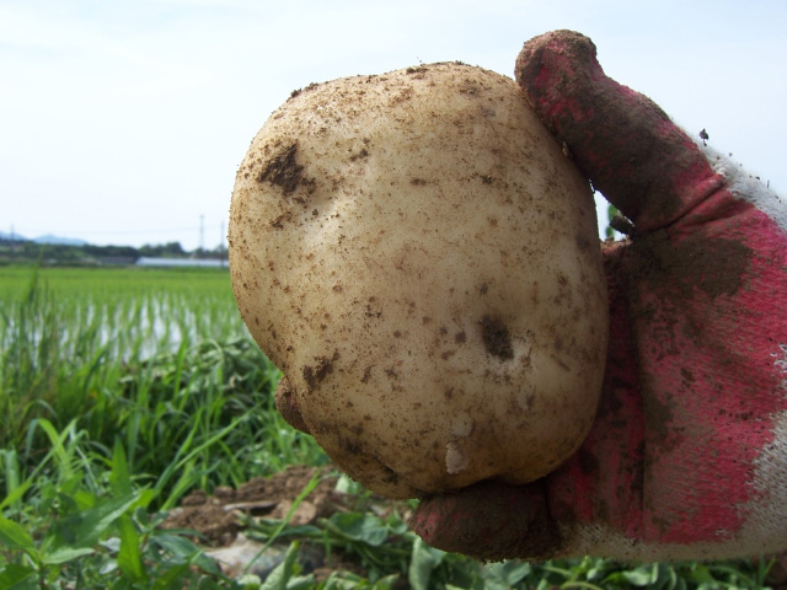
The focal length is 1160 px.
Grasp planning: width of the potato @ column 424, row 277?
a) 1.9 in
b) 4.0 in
b)
